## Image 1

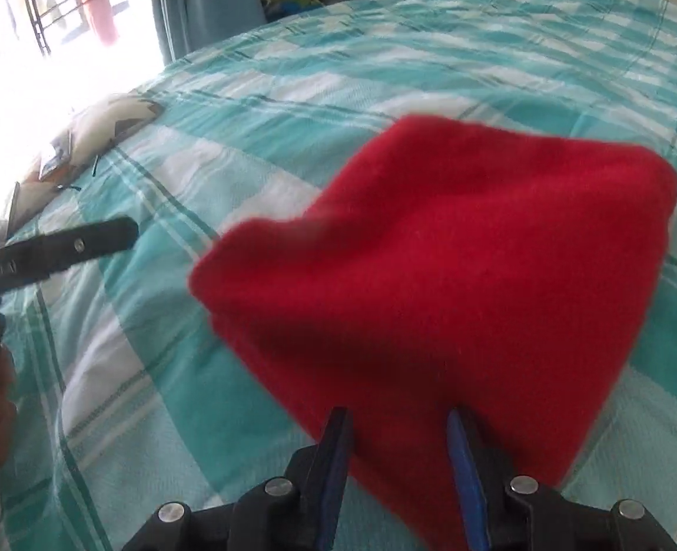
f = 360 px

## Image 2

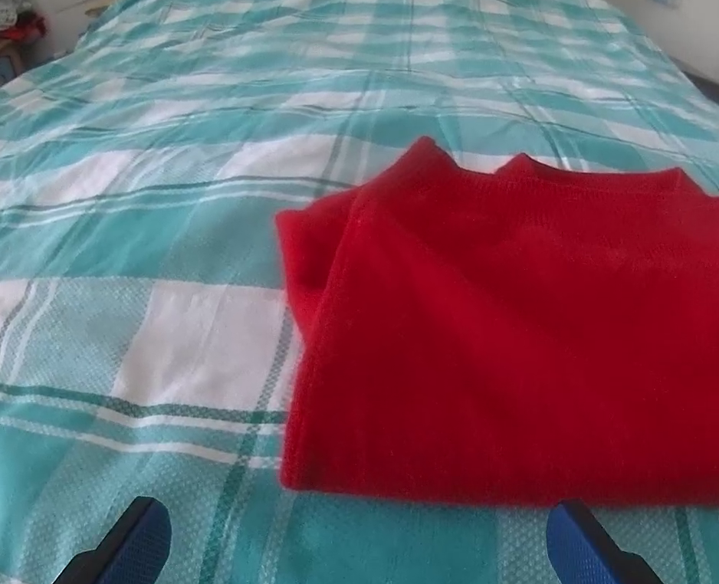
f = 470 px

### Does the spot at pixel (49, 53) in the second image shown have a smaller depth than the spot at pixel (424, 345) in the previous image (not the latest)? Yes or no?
No.

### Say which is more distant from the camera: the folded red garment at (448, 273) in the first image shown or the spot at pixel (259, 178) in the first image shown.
The spot at pixel (259, 178) in the first image shown.

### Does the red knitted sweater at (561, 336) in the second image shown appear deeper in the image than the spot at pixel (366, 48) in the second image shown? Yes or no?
No.

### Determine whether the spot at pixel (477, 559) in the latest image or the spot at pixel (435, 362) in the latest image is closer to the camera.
The spot at pixel (477, 559) in the latest image.

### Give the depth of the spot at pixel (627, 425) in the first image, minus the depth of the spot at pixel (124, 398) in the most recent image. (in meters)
-0.082 m.

